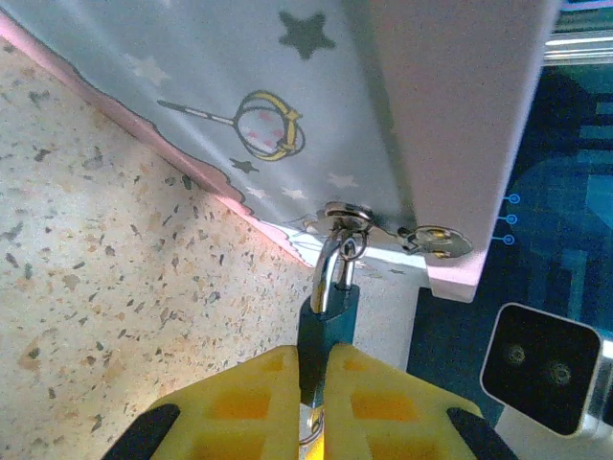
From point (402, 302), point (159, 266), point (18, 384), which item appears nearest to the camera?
point (18, 384)

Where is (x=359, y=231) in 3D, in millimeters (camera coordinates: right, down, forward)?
(13, 0, 92)

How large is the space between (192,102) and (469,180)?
47 mm

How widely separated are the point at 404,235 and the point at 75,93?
0.255ft

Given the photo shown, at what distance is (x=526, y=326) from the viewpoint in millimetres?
161

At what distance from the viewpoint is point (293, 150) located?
6.7 centimetres

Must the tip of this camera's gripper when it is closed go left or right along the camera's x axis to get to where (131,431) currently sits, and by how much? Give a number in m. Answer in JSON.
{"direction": "left", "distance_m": 0.028}

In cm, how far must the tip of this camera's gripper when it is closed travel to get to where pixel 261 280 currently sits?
5.5

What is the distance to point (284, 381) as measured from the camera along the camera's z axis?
0.071 m

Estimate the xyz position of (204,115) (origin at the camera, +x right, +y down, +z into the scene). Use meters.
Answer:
(-0.017, -0.019, 0.064)

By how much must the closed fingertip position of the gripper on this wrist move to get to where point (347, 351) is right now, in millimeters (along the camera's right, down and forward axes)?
(8, -7, -9)

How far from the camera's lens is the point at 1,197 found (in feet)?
0.201

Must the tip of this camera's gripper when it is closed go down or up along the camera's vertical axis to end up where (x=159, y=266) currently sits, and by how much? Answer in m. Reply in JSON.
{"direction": "up", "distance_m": 0.025}

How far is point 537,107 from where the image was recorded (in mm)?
663

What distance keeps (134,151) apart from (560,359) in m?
0.167

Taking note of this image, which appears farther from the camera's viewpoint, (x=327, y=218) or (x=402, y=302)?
(x=402, y=302)

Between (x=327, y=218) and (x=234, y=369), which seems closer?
(x=234, y=369)

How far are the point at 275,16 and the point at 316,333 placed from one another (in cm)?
6.4

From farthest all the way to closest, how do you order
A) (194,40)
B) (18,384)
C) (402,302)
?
(402,302) > (18,384) > (194,40)

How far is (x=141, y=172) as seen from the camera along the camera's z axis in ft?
0.282

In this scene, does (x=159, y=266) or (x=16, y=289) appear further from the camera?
(x=159, y=266)

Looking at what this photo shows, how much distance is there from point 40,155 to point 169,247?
0.038m

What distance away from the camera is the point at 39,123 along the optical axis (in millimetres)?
65

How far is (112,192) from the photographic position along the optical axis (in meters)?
0.080

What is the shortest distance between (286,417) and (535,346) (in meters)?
0.139

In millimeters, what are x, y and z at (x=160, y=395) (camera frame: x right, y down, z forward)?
(-40, 45, 101)

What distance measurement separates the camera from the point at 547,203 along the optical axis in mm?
629
